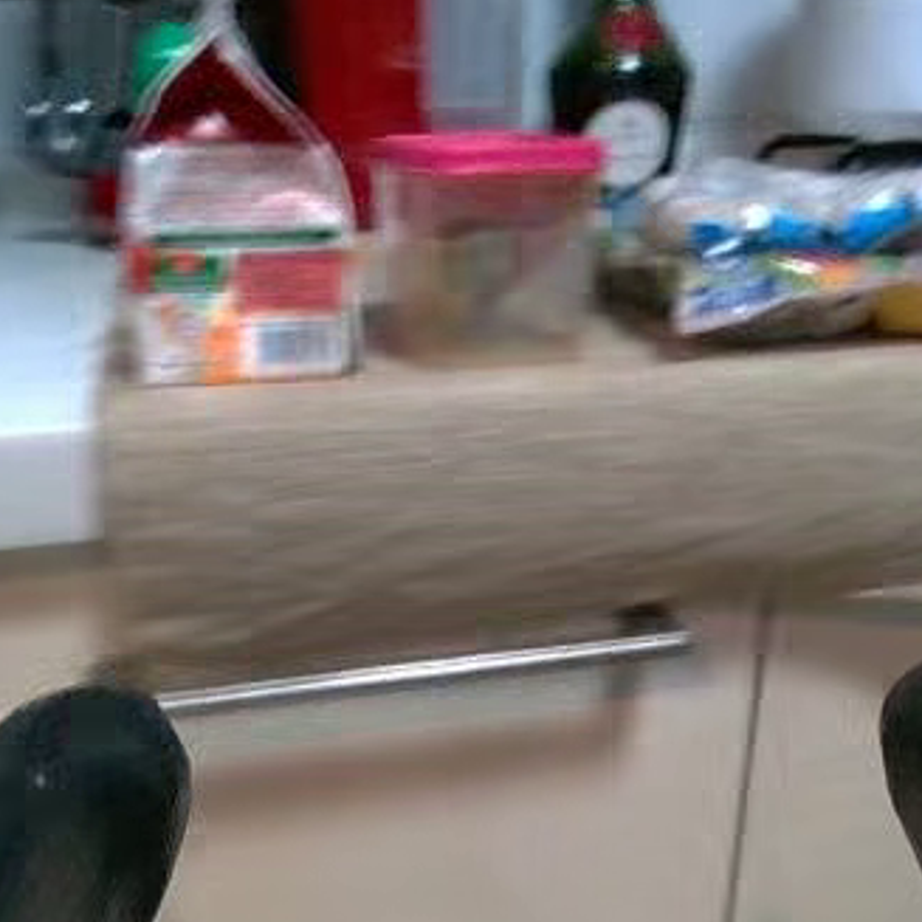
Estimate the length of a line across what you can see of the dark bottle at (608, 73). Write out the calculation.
Actual span: about 8.5 cm
Endpoints: (551, 93), (676, 51)
Apparent span = sqrt((676 - 551)^2 + (93 - 51)^2) = 132 px
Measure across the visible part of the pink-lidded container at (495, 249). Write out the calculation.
Actual span: about 6.8 cm
Endpoints: (382, 249), (593, 249)
Apparent span = 593 - 382 = 211 px
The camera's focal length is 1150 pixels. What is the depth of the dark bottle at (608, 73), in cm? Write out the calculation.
Distance = focal length * actual span / apparent span = 1150 * 8.5 / 132 = 74.1 cm
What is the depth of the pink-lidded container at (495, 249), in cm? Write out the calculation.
Distance = focal length * actual span / apparent span = 1150 * 6.8 / 211 = 37.1 cm
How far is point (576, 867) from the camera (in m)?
0.458
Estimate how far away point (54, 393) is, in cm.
35.7
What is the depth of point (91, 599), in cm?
35.4
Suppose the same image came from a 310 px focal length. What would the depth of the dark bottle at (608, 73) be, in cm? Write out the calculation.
Distance = focal length * actual span / apparent span = 310 * 8.5 / 132 = 20.0 cm
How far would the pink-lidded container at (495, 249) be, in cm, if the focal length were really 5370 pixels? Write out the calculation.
Distance = focal length * actual span / apparent span = 5370 * 6.8 / 211 = 173.1 cm
